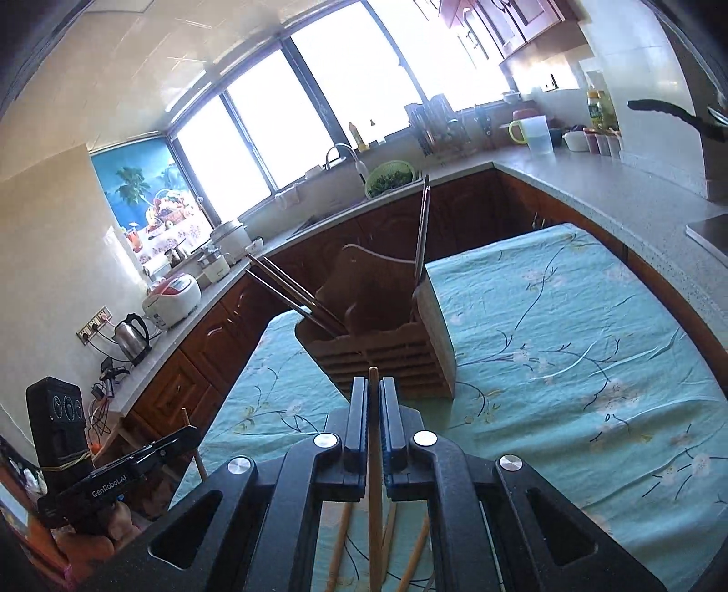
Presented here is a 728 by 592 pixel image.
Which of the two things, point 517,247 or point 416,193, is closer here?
point 517,247

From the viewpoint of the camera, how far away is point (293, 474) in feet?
0.20

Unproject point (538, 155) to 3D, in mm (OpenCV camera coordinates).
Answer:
(665, -615, 831)

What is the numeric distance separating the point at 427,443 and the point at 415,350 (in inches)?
7.77

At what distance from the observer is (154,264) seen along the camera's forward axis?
1.38m

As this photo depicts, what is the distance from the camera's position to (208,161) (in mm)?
1811

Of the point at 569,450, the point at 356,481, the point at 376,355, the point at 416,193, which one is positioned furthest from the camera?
the point at 416,193

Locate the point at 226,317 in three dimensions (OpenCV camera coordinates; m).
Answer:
(-0.723, 0.029, 1.285)

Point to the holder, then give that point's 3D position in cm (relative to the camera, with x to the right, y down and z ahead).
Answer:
(386,337), at (1.6, 2.5, 26.8)

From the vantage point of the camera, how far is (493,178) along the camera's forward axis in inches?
42.62

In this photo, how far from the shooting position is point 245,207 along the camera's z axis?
6.712 ft

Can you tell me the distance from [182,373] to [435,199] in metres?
1.36

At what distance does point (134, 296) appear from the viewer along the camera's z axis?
120.5 centimetres

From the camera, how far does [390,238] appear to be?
1.35m

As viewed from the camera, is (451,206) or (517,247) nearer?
(517,247)

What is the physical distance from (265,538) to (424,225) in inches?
9.93

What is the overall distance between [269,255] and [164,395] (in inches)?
36.79

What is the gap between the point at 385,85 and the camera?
141.6 centimetres
